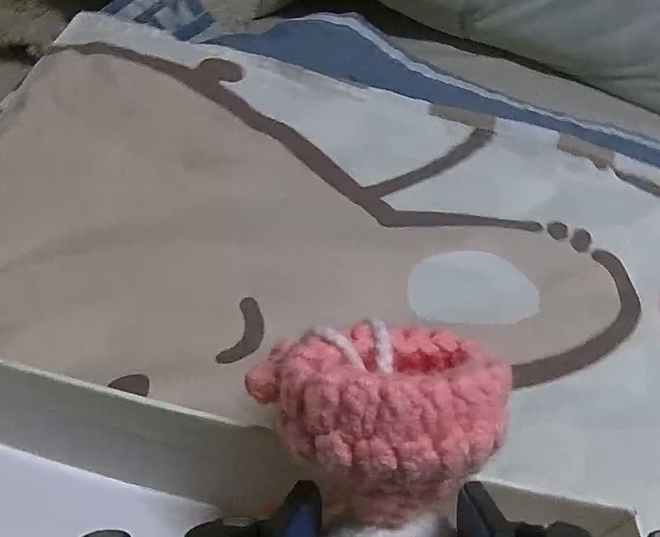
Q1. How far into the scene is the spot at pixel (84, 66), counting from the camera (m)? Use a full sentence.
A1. The spot at pixel (84, 66) is at a depth of 0.30m.

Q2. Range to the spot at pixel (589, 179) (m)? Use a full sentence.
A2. Seen from the camera, the spot at pixel (589, 179) lies at a depth of 0.33m.

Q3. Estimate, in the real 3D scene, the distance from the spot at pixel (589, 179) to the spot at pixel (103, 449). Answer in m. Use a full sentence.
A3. A string stretched from the spot at pixel (589, 179) to the spot at pixel (103, 449) would measure 0.30m.

